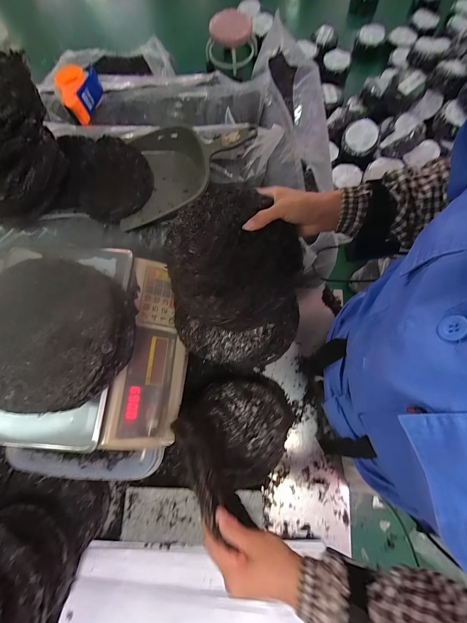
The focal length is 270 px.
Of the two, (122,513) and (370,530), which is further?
(370,530)

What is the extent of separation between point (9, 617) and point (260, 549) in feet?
1.385

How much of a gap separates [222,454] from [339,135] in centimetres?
167.8

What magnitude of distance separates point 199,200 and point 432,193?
30.9 cm

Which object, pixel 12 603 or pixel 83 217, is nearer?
pixel 12 603

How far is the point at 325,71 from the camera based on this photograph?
1.660 m

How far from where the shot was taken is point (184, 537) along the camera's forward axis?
0.557m

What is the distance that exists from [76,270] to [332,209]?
14.30 inches

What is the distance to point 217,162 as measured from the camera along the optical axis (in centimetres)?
66.0

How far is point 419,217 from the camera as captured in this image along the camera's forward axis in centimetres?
36.6

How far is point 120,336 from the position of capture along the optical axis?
0.368m

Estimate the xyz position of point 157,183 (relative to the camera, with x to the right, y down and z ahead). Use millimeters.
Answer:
(-177, -297, 625)

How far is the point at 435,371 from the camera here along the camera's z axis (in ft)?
0.586

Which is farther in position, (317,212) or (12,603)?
(12,603)

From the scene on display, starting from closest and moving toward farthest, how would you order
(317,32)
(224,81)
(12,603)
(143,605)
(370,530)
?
(12,603) → (143,605) → (224,81) → (370,530) → (317,32)

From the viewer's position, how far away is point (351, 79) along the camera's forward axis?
1.715 m

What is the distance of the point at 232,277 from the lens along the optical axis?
39.4 cm

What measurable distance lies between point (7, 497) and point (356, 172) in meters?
1.879

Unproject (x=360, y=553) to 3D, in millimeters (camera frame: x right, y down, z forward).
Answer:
(490, 937, 1043)

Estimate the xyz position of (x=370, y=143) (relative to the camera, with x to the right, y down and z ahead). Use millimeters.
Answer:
(745, -919, 1469)

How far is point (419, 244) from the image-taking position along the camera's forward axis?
22.9 cm

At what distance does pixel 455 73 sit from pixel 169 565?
230.0 cm

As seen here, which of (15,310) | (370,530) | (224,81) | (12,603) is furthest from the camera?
(370,530)
